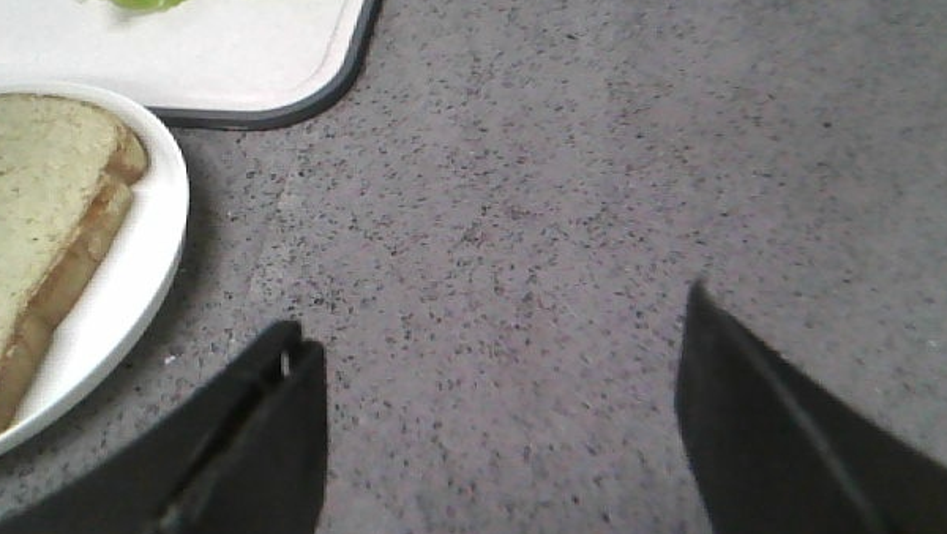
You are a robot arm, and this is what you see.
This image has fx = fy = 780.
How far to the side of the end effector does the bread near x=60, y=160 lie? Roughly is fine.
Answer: left: 0.17 metres
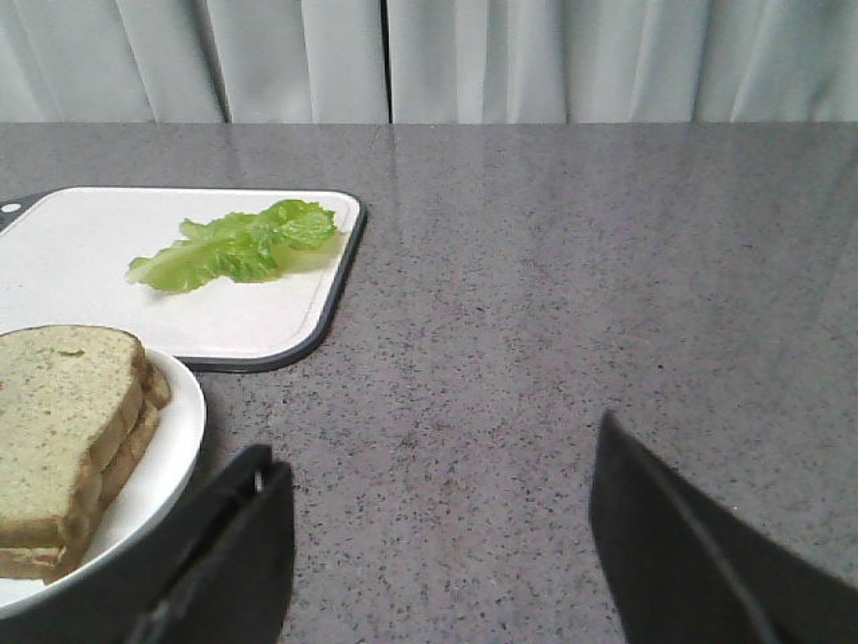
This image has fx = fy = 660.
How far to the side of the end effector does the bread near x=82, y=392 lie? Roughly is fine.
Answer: left: 0.18 metres
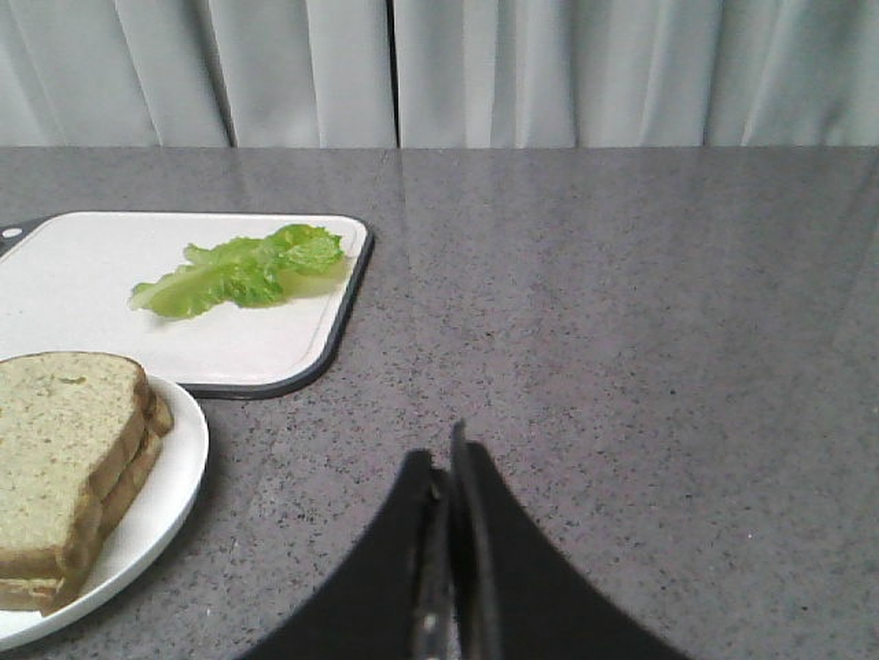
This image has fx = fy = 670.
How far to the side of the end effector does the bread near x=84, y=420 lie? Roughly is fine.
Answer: left: 0.18 metres
